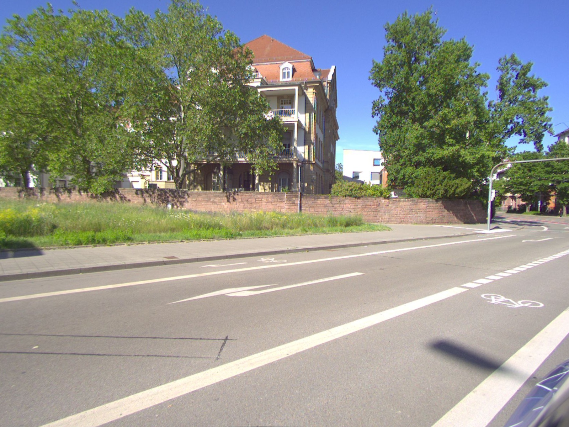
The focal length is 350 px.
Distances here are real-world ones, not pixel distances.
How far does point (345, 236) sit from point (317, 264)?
7.37 meters

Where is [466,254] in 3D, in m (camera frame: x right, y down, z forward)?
(6.29, 1.35, 12.66)

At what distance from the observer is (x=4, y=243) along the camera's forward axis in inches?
364

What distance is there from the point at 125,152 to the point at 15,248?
75.9 ft

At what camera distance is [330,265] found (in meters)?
9.45

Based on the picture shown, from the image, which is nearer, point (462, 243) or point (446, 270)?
point (446, 270)

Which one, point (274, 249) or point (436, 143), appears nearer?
point (274, 249)

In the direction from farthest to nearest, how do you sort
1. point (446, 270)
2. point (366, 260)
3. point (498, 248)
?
1. point (498, 248)
2. point (366, 260)
3. point (446, 270)

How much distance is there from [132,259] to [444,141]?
106 ft

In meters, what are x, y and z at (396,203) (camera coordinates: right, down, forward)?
(9.67, -0.88, 31.34)

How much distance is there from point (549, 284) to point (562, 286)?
21cm

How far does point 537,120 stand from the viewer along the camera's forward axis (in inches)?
1220

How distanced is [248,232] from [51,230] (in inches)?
294

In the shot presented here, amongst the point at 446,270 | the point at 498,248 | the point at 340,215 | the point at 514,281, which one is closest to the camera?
the point at 514,281

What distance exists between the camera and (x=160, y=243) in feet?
38.7

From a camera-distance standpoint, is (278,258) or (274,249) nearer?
(278,258)

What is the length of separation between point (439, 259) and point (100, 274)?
30.9ft

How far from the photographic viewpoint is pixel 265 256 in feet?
36.1

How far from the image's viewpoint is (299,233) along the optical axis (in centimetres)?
1679

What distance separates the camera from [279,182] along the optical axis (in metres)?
43.8

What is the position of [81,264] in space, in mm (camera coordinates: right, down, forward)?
(-4760, 1144, 8024)

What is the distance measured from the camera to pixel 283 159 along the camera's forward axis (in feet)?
131

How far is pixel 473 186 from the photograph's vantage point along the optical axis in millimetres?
35841
